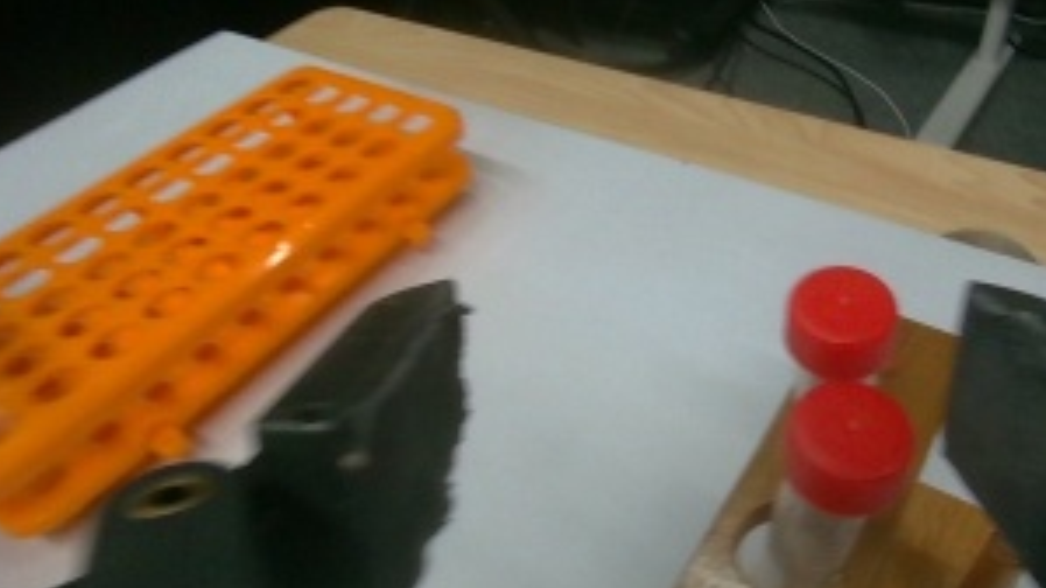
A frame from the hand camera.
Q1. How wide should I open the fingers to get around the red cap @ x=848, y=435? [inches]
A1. 0.8 inches.

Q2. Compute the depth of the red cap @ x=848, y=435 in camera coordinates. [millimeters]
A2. 123 millimeters.

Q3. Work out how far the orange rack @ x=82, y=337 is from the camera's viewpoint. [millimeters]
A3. 276 millimeters.

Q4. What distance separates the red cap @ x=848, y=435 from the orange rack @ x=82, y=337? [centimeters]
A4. 28.1 centimeters.

